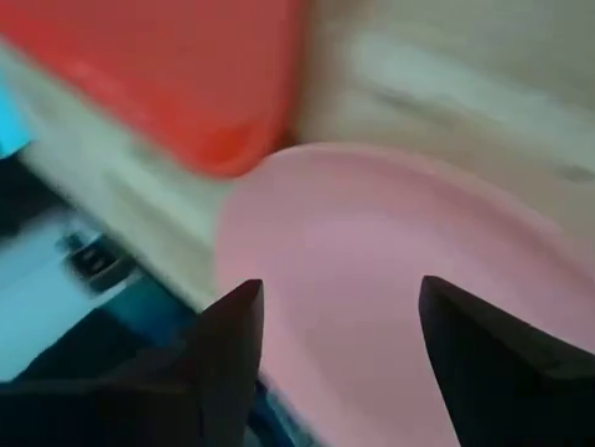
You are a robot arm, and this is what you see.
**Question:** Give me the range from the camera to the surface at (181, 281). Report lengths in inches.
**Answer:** 14.4 inches

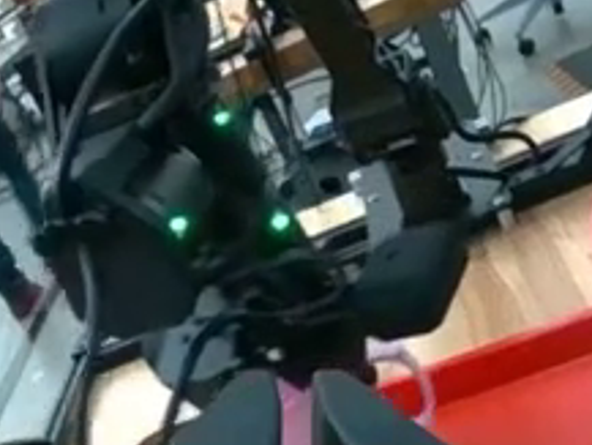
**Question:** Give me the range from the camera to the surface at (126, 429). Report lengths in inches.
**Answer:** 29.5 inches

